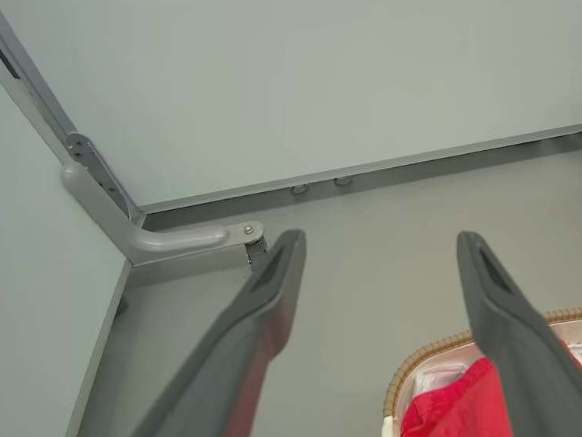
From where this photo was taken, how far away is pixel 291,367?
53 centimeters

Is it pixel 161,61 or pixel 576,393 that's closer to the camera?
pixel 576,393

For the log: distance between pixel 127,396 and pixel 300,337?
25 centimeters

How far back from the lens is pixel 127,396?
57 centimeters

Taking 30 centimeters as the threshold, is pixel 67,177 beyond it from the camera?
yes

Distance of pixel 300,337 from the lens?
56 centimeters

